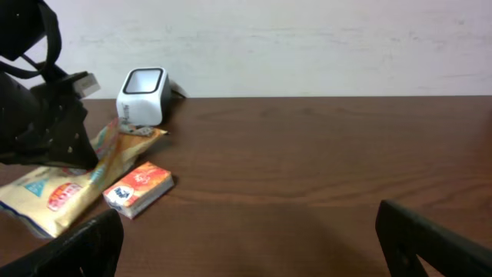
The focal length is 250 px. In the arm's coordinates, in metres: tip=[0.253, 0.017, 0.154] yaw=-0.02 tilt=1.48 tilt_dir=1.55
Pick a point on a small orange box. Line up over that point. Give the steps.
Small orange box: pixel (144, 185)
Where the gripper would land: below the picture
Error right in the picture ≈ -0.132 m
Error up in the picture ≈ 0.176 m
Picture right, in the arm's axes = (cos(yaw), sin(yaw)) = (cos(-0.02), sin(-0.02)) = (1.000, -0.020)
Picture up, in the arm's axes = (-sin(yaw), cos(yaw)) = (0.020, 1.000)
Move = error right · picture right + error up · picture up = -0.132 · (1.000, -0.020) + 0.176 · (0.020, 1.000) = (-0.128, 0.179) m
Target = tip + move = (0.253, 0.017) + (-0.128, 0.179) = (0.125, 0.196) m
Distance to move = √((-0.128)² + 0.179²) = 0.220 m
Lined up before the move (within 0.02 m)? 0.220 ≥ 0.02, so no
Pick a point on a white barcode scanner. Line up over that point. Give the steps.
White barcode scanner: pixel (144, 96)
Where the gripper would land: below the picture
Error right in the picture ≈ -0.197 m
Error up in the picture ≈ 0.385 m
Picture right, in the arm's axes = (cos(yaw), sin(yaw)) = (cos(-0.02), sin(-0.02)) = (1.000, -0.020)
Picture up, in the arm's axes = (-sin(yaw), cos(yaw)) = (0.020, 1.000)
Move = error right · picture right + error up · picture up = -0.197 · (1.000, -0.020) + 0.385 · (0.020, 1.000) = (-0.189, 0.389) m
Target = tip + move = (0.253, 0.017) + (-0.189, 0.389) = (0.064, 0.406) m
Distance to move = √((-0.189)² + 0.389²) = 0.432 m
Lined up before the move (within 0.02 m)? 0.432 ≥ 0.02, so no
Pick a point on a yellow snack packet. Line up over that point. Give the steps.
Yellow snack packet: pixel (48, 196)
Where the gripper would land: below the picture
Error right in the picture ≈ -0.242 m
Error up in the picture ≈ 0.157 m
Picture right, in the arm's axes = (cos(yaw), sin(yaw)) = (cos(-0.02), sin(-0.02)) = (1.000, -0.020)
Picture up, in the arm's axes = (-sin(yaw), cos(yaw)) = (0.020, 1.000)
Move = error right · picture right + error up · picture up = -0.242 · (1.000, -0.020) + 0.157 · (0.020, 1.000) = (-0.239, 0.162) m
Target = tip + move = (0.253, 0.017) + (-0.239, 0.162) = (0.014, 0.179) m
Distance to move = √((-0.239)² + 0.162²) = 0.289 m
Lined up before the move (within 0.02 m)? 0.289 ≥ 0.02, so no
